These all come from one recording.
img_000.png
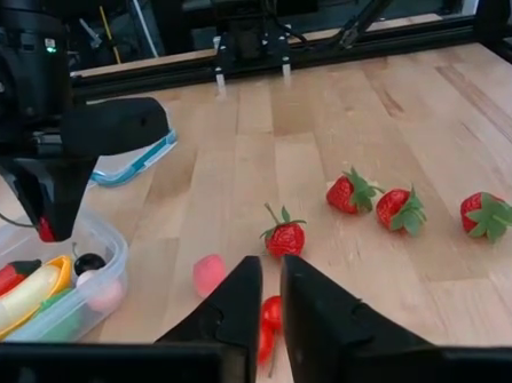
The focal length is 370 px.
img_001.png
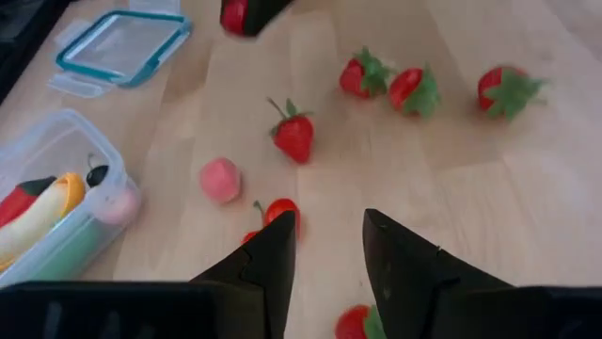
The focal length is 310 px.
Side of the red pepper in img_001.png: left.
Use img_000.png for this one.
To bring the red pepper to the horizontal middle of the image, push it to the right.
